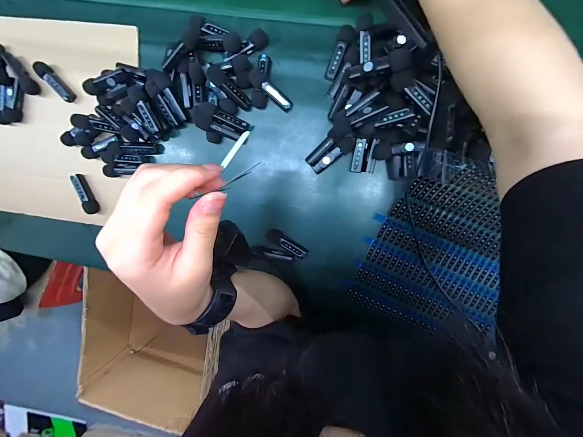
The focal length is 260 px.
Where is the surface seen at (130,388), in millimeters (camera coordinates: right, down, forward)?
(-437, 460, 694)

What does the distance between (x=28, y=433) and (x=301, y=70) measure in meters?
2.49

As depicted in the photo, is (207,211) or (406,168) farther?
(406,168)

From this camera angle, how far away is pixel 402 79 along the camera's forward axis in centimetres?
28.1

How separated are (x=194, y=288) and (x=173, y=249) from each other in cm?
2.7

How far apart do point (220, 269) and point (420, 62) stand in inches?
11.82

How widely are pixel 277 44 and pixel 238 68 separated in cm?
6.2

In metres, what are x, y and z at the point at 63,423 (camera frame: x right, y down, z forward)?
(-1.420, 1.275, 1.593)

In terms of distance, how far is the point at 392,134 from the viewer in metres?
0.32

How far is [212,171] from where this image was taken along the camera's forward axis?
142 mm

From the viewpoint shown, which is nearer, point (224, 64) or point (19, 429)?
point (224, 64)

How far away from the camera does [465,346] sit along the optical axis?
36.0 centimetres

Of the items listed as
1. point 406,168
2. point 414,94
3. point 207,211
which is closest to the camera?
point 207,211

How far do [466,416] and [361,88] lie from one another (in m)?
0.45

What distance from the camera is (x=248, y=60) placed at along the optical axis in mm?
342

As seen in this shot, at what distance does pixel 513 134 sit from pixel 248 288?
248mm

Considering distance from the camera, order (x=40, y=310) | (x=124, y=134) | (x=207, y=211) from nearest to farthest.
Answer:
(x=207, y=211) < (x=124, y=134) < (x=40, y=310)

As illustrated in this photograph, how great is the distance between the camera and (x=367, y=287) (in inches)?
15.14

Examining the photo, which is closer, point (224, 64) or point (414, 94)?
point (414, 94)

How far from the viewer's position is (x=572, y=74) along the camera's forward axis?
15.5 centimetres

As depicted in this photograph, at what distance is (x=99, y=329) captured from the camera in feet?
1.99

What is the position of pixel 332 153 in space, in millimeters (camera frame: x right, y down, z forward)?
(55, -88, 344)

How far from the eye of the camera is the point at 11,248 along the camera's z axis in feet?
1.75
